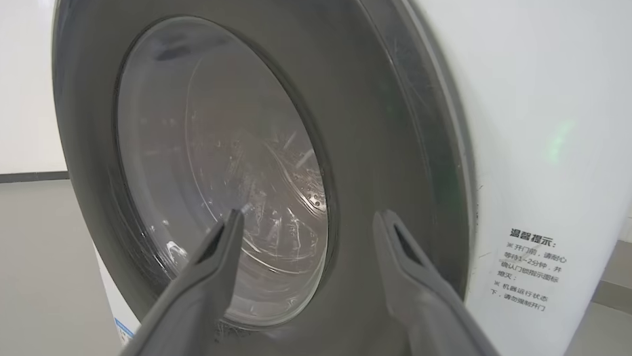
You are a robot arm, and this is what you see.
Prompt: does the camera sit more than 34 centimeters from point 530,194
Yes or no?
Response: No.

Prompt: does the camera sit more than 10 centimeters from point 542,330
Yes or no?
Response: Yes.

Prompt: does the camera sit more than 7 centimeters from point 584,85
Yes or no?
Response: Yes.

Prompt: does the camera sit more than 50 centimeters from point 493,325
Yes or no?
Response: No.

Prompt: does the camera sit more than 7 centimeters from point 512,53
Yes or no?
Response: Yes.

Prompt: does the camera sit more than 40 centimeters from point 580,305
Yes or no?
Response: No.

